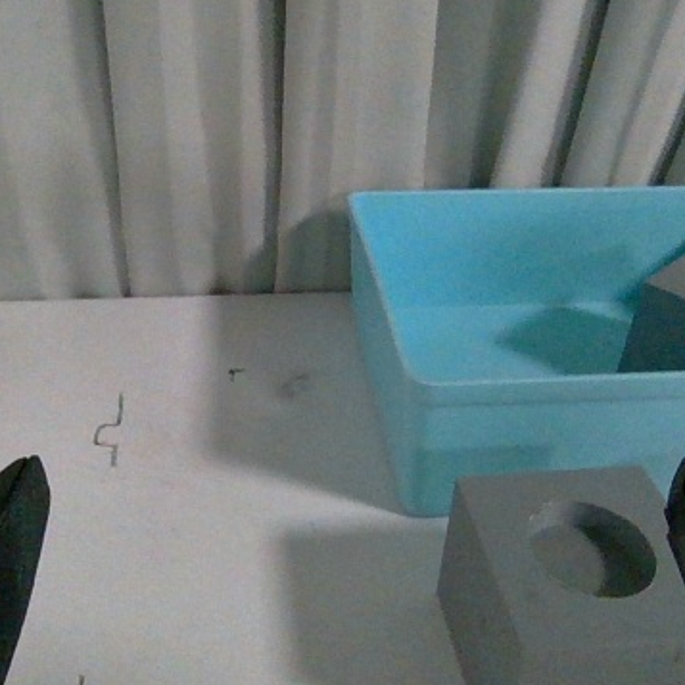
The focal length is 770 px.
Q: L/R offset to the square-recess gray cube at x=576, y=637 from the tips?
A: Right: 10.0 cm
Q: The square-recess gray cube at x=576, y=637: still ahead of the fingertips after they advance 6.6 cm in the direction they face?
A: Yes
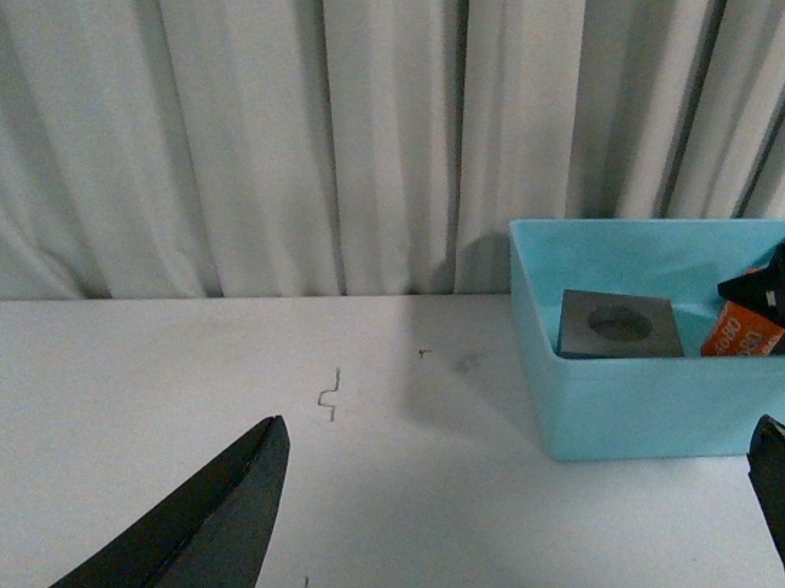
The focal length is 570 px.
Q: L/R offset to the square-recess gray cube at x=603, y=326 from the tips?
A: Right: 11.0 cm
Q: The square-recess gray cube at x=603, y=326: still ahead of the fingertips after they advance 20 cm in the direction they face?
A: Yes
